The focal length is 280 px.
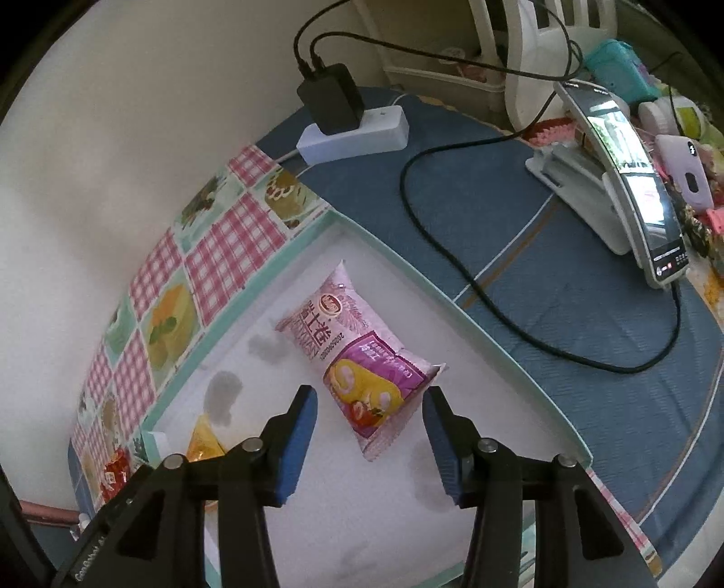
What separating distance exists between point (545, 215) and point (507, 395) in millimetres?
135

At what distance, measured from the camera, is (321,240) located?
208 mm

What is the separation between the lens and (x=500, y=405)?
0.461 feet

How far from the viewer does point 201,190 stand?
0.329 m

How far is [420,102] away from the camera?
0.255 metres

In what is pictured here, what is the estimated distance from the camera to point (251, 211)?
27.8 centimetres

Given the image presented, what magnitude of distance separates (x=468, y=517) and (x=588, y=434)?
0.287ft

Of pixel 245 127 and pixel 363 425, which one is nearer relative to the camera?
pixel 363 425

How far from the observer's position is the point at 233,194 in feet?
0.981

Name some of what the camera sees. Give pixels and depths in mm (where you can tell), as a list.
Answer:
- black cable [453,253]
- stand [579,193]: 154 mm
- pink snack packet [358,362]: 139 mm
- orange packet [204,443]: 162 mm
- tray [453,312]: 149 mm

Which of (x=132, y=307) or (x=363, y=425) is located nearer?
(x=363, y=425)

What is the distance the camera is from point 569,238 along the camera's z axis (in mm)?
156

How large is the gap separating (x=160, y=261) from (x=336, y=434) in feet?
1.139

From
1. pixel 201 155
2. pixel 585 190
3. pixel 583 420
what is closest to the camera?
pixel 583 420

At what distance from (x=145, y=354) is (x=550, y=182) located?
1.584 feet

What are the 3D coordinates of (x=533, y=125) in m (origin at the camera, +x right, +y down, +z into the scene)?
(0.167, -0.193, 0.191)

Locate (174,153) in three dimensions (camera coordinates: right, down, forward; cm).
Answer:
(-28.0, -24.2, 28.0)

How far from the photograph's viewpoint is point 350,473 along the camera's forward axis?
15.7cm
